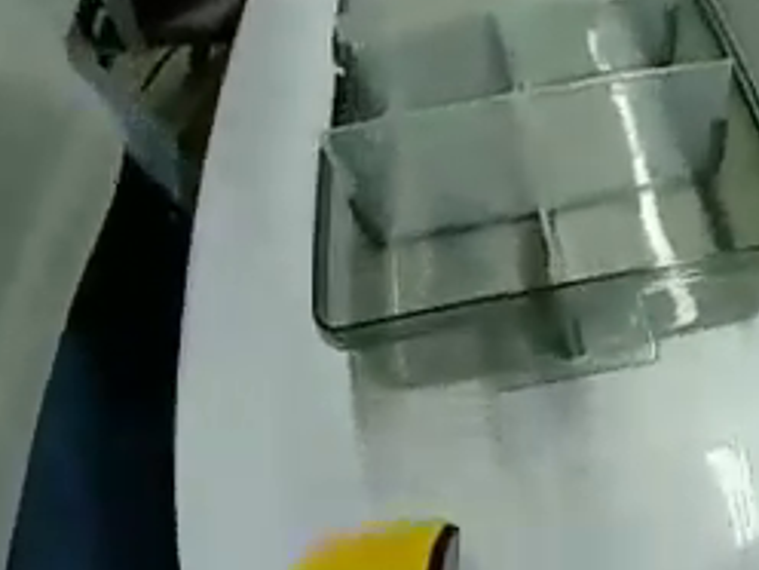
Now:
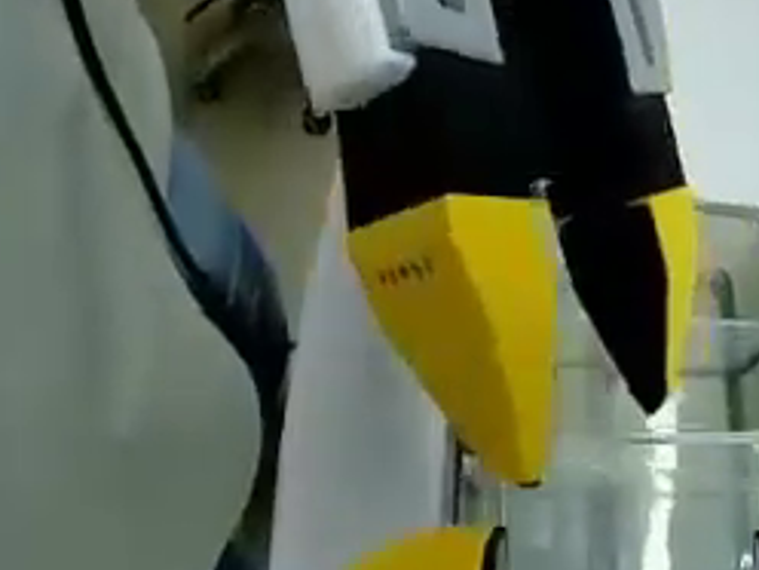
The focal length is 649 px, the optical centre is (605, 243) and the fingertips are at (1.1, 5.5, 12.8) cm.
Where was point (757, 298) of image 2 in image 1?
out of view
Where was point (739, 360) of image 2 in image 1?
[652, 30]
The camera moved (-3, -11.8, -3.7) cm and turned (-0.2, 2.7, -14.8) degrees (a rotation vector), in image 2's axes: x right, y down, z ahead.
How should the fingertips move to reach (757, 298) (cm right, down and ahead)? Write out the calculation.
Same point in image 1: out of view, so can't triangulate
Depth by eye ≈ 26.4 cm
Right of the camera = (x - centre x) × depth / focal length = (757 - 605) × 26.4 / 649 = 6.2 cm
Down from the camera = (y - centre y) × depth / focal length = (298 - 243) × 26.4 / 649 = 2.2 cm
Offset = (right, down, depth) - fingertips = (6.2, 2.2, 26.4) - (1.1, 5.5, 12.8) = (5.1, -3.3, 13.6) cm
Would closing now pinch that exact spot? no
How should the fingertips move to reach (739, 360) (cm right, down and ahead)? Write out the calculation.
Same point in image 1: (652, 30)
Lens distortion: small
With the camera's turn undone = (652, 30) rotated by (0.2, -2.7, 14.8) degrees = (675, 44)
Shift in y = 44 - 360 = -316 px
Pixels from centre = 44 - 243 = -199 px
Depth = (focal length × move down - pixels from centre × move ahead) / shift = (649 × (-11.8) - (-199) × (-3.7)) / (-316) = (-7658.2 - 736.3) / (-316) = -8394.5 / (-316) = 26.6 cm
Right of the camera ≈ 5.6 cm
Down from the camera ≈ 4.9 cm
Offset = (right, down, depth) - fingertips = (5.6, 4.9, 26.6) - (1.1, 5.5, 12.8) = (4.5, -0.6, 13.8) cm
Would closing now pinch that exact spot? no
